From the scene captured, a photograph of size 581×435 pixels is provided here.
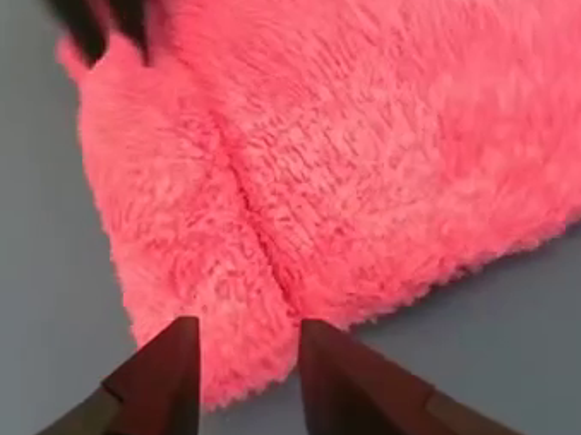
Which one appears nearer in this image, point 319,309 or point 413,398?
point 413,398

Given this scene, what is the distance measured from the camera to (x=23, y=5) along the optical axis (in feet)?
0.802

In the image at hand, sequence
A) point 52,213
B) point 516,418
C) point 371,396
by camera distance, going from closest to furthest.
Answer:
point 371,396
point 516,418
point 52,213

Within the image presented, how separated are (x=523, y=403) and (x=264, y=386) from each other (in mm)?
62

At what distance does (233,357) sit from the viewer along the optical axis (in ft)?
0.468

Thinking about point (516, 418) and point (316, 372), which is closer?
point (316, 372)

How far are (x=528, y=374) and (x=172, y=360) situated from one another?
0.307 feet

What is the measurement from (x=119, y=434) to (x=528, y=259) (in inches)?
4.70

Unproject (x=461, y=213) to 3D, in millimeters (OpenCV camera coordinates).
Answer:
(42, -1, 149)

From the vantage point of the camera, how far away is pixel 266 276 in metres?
0.151

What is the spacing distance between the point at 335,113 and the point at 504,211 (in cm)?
5.1

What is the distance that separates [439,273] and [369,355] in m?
0.065

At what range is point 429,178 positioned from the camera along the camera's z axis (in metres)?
0.153

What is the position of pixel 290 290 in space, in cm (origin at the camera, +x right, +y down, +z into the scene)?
(-0.1, 1.9, 14.9)

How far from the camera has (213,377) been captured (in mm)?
141

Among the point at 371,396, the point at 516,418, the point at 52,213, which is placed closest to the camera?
the point at 371,396

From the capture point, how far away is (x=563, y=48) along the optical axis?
15.3 cm

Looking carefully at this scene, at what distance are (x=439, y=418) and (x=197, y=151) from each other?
0.375 ft

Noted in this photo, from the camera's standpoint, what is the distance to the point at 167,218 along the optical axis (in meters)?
0.156

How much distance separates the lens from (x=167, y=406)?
0.065m

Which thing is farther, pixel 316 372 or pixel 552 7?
pixel 552 7

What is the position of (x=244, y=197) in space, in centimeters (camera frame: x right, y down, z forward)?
(-1.4, -0.6, 15.9)

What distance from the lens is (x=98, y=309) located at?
0.174 meters
